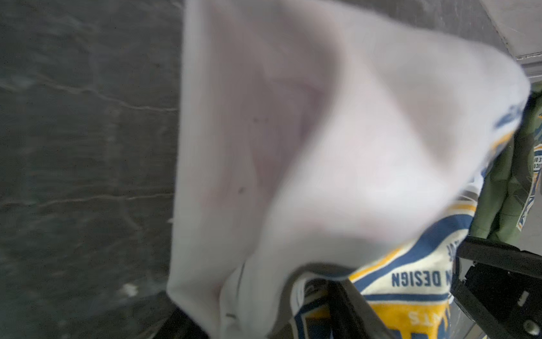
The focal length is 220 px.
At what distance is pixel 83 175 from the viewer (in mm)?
65

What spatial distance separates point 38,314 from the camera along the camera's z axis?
2.50 inches

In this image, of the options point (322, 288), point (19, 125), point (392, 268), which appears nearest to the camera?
point (19, 125)

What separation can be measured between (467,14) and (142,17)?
288mm

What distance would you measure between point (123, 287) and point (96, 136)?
4.9cm

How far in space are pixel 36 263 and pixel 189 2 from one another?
3.54 inches

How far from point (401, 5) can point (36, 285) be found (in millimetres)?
218

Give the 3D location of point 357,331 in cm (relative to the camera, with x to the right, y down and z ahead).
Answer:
(2.6, 4.5, 6.4)

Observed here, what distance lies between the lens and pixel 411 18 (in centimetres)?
15.0

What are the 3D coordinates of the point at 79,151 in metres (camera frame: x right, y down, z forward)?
(-0.057, -0.005, 0.064)

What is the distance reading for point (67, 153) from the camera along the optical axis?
0.063 m

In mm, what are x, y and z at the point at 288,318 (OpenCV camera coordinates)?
(6, 47, 73)

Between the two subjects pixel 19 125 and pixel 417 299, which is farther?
pixel 417 299

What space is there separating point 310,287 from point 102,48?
0.331ft

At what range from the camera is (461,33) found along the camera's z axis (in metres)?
0.204

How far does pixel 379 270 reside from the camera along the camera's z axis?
0.101m

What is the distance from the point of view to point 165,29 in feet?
0.238

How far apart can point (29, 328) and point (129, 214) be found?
0.124ft

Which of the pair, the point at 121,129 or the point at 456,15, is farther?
the point at 456,15

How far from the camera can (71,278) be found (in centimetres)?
6.7

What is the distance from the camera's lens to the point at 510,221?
268 millimetres

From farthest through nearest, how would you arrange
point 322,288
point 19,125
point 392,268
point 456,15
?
1. point 456,15
2. point 392,268
3. point 322,288
4. point 19,125
